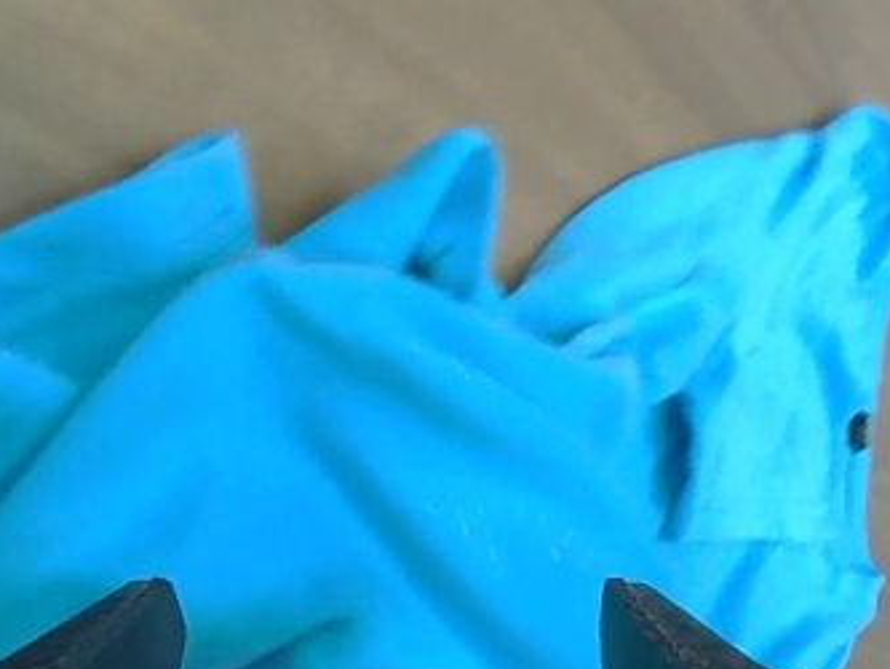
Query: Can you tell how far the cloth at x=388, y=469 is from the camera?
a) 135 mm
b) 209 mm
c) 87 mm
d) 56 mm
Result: b)
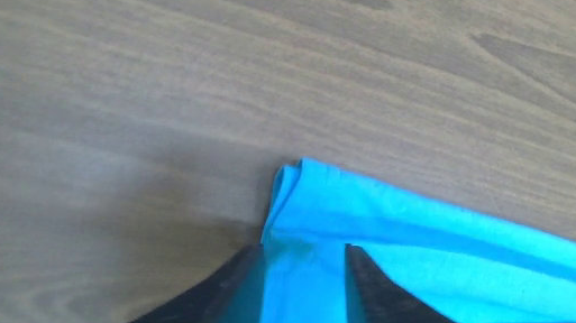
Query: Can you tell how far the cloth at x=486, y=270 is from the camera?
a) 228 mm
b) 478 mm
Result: a)
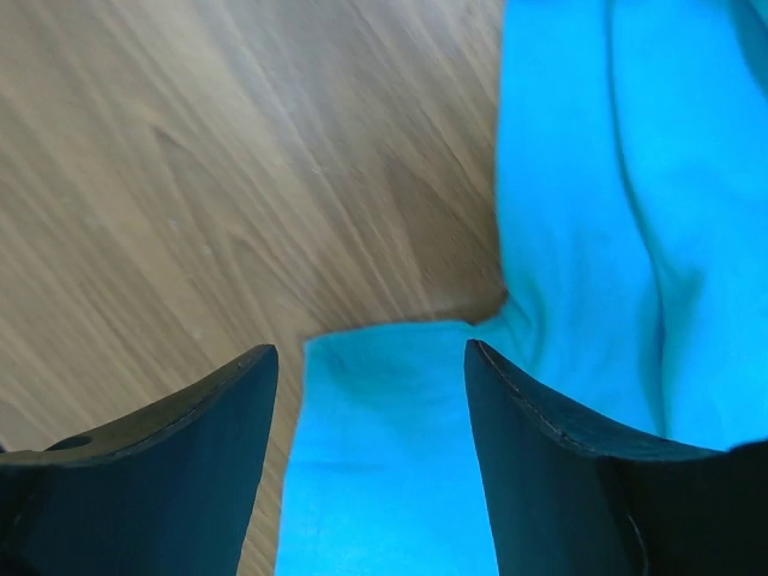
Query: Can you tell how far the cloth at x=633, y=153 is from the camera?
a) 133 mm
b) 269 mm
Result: a)
